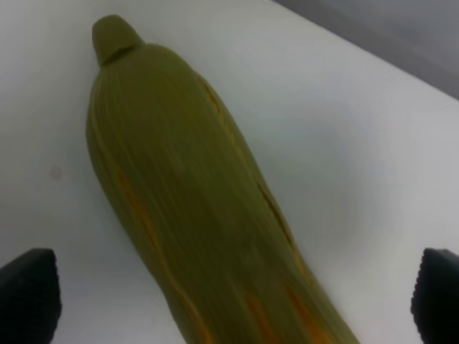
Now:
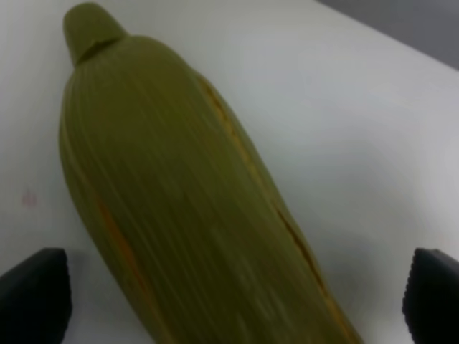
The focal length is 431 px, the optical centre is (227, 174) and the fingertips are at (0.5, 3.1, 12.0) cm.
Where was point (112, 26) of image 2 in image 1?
[131, 35]
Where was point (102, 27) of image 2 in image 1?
[124, 37]
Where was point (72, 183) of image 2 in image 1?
[98, 161]
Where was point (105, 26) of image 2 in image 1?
[127, 35]
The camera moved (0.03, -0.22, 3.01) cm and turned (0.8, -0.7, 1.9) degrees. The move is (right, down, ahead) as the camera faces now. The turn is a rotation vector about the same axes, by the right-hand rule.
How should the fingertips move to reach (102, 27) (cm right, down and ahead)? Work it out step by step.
Same point in image 1: (124, 37)
Lens distortion: small
Without the rotation = (124, 37) rotated by (-0.8, 0.7, -1.9) degrees = (126, 47)
Parallax in x = 126 - 102 = 24 px
Pixels from centre = 126 - 227 = -101 px
Depth = (focal length × move right - pixels from centre × move ahead) / parallax = (431 × 0.03 - (-101) × 3.01) / 24 = (12.93 - (-304.01)) / 24 = 316.94 / 24 = 13.2 cm
Right of the camera = (x - centre x) × depth / focal length = (102 - 227) × 13.2 / 431 = -3.8 cm
Down from the camera = (y - centre y) × depth / focal length = (27 - 174) × 13.2 / 431 = -4.5 cm
From the fingertips = (right, down, depth) - fingertips = (-3.8, -4.5, 13.2) - (0.5, 3.1, 12.0) = (-4.3, -7.6, 1.2) cm
Would closing now pinch that exact spot? no
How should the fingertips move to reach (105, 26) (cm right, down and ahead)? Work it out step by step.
Same point in image 1: (127, 35)
Lens distortion: small
Without the rotation = (127, 35) rotated by (-0.8, 0.7, -1.9) degrees = (129, 45)
Parallax in x = 129 - 105 = 24 px
Pixels from centre = 129 - 227 = -98 px
Depth = (focal length × move right - pixels from centre × move ahead) / parallax = (431 × 0.03 - (-98) × 3.01) / 24 = (12.93 - (-294.98)) / 24 = 307.91 / 24 = 12.8 cm
Right of the camera = (x - centre x) × depth / focal length = (105 - 227) × 12.8 / 431 = -3.6 cm
Down from the camera = (y - centre y) × depth / focal length = (26 - 174) × 12.8 / 431 = -4.4 cm
From the fingertips = (right, down, depth) - fingertips = (-3.6, -4.4, 12.8) - (0.5, 3.1, 12.0) = (-4.1, -7.5, 0.8) cm
Would closing now pinch that exact spot? no
